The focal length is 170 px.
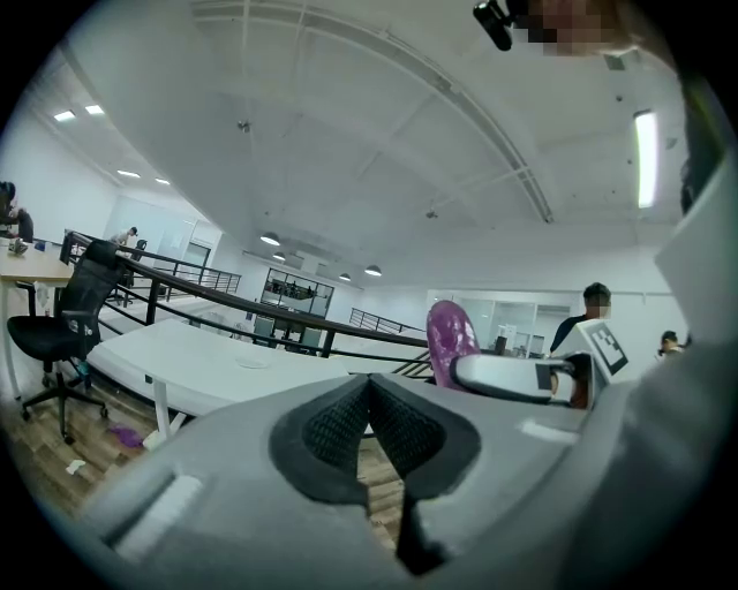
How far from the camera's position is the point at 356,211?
4469mm

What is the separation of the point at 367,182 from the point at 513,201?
9.597ft

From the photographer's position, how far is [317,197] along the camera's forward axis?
414.0 centimetres

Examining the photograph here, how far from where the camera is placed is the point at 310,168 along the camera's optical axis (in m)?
3.138

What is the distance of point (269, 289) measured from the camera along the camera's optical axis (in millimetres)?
7688

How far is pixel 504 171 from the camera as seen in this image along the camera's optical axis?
78.47 inches

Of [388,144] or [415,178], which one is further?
[415,178]

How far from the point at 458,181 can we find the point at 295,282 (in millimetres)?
7528

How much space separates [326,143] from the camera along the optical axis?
2.466 m

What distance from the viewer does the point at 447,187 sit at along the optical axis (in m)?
2.808

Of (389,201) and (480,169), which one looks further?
(389,201)

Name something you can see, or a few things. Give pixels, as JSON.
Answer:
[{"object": "eggplant", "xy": [450, 338]}]

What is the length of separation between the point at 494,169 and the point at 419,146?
125.4 centimetres

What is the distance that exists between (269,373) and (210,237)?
21.215ft

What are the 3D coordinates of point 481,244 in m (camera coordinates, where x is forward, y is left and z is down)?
(3.934, -2.856, -1.236)

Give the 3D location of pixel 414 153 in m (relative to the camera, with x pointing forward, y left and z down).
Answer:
(2.336, -0.725, -2.263)

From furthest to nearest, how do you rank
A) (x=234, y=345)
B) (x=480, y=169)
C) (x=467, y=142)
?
(x=480, y=169) > (x=467, y=142) > (x=234, y=345)

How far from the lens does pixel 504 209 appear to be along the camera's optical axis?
277.0 centimetres
